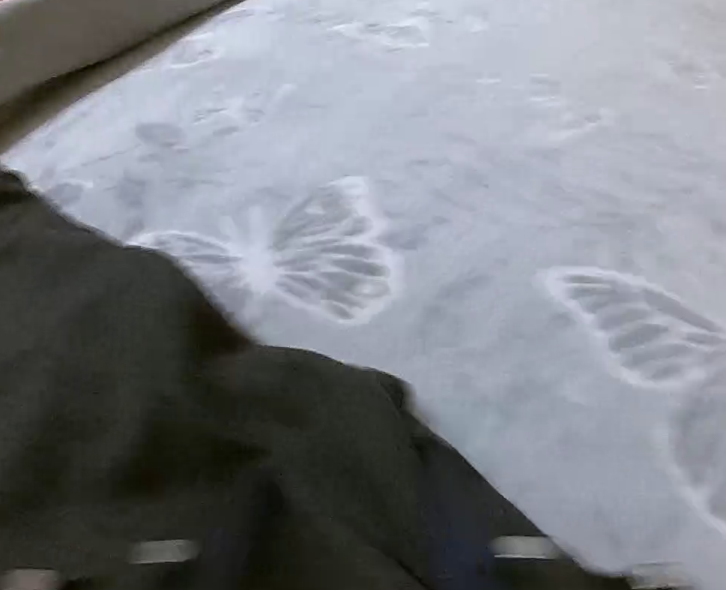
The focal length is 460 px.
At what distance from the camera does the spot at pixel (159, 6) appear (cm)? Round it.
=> 38 cm
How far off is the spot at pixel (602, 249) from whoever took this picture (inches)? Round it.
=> 7 in
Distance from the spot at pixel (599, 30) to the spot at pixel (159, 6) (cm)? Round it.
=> 42 cm
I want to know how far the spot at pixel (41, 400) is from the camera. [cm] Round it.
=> 11 cm
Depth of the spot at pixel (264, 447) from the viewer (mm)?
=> 108 mm
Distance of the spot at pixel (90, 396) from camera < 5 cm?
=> no
